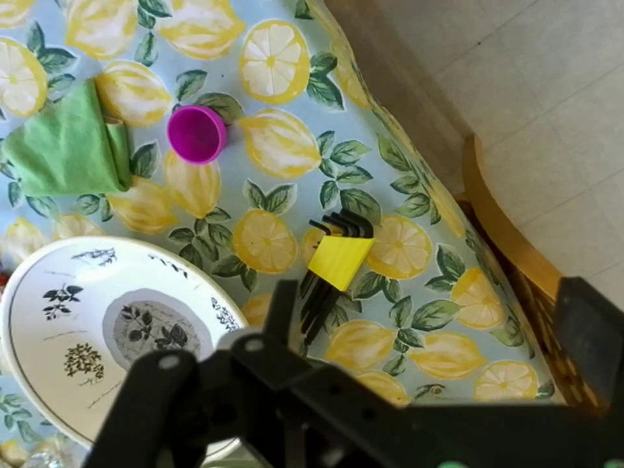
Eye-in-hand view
In the actual world, the green cloth at <75, 145> is how far from the spot at <366, 42> (cm)? Just the number.
83.2

Pick the farther one: the spot at <457, 363> or the spot at <320, 79>.
spot at <457, 363>

Tell which is farther away: the spot at <48, 354> or the green cloth at <75, 145>.
spot at <48, 354>

For my depth test, please say which of the spot at <387, 422> and the spot at <418, 225> is the farther object.
spot at <418, 225>

